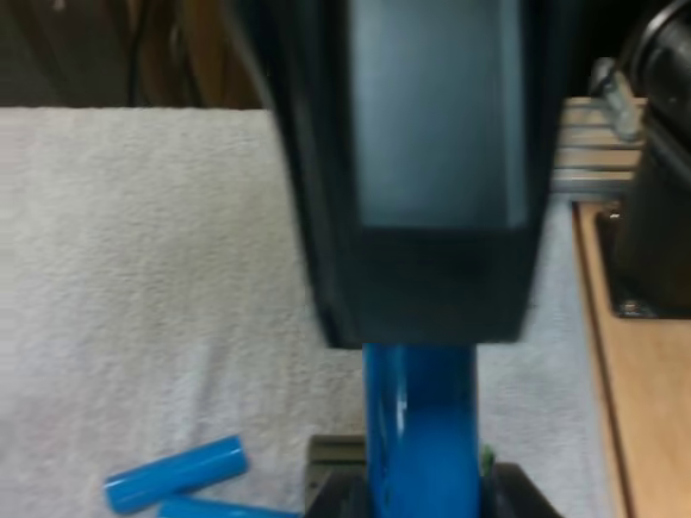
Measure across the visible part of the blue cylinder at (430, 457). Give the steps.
Physical span ~ 1.5 cm
Edge pixels: (366, 459), (478, 456)
Apparent span = sqrt((478 - 366)**2 + (459 - 456)**2) = 112 px
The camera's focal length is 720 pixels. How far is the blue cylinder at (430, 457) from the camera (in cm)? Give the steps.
Distance from the camera = focal length * physical span / apparent span = 720 * 1.5 / 112 = 9.6 cm
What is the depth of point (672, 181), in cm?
35.6
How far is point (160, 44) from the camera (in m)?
1.11
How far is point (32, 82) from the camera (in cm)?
151.9
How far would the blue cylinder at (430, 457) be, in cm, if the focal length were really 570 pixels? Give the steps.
Distance from the camera = focal length * physical span / apparent span = 570 * 1.5 / 112 = 7.6 cm
